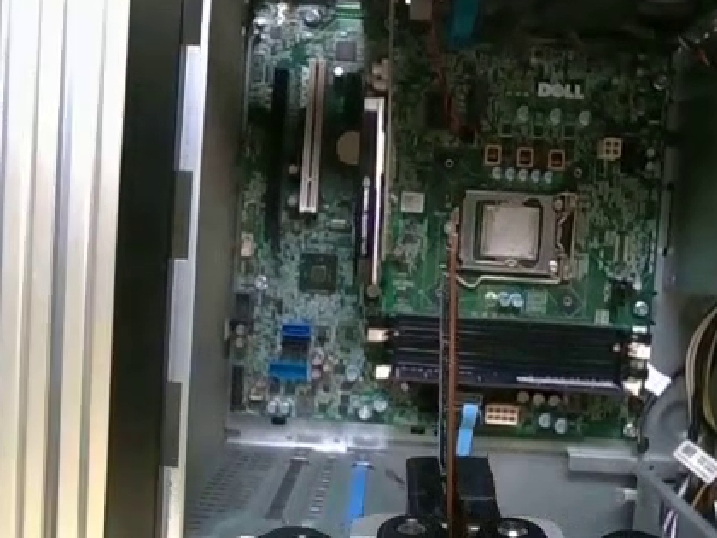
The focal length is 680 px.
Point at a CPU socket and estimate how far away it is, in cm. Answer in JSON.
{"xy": [511, 229], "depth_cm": 39.0}
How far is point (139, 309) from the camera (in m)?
0.24
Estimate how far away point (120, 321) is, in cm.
24.1
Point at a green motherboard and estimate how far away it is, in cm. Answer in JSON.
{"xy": [536, 123], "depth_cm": 39.2}
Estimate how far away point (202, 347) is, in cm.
33.8
